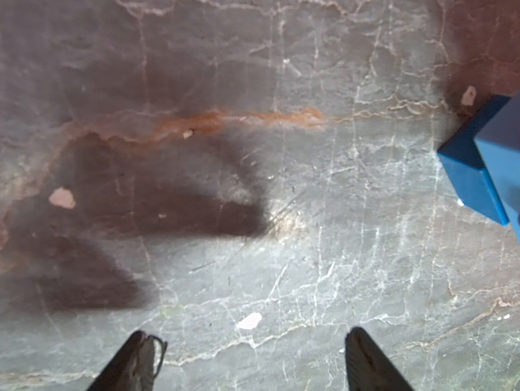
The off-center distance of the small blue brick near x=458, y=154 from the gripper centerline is 7.7 centimeters to the right.
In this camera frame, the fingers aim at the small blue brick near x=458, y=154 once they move up.
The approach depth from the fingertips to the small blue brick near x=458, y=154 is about 4.7 centimeters.
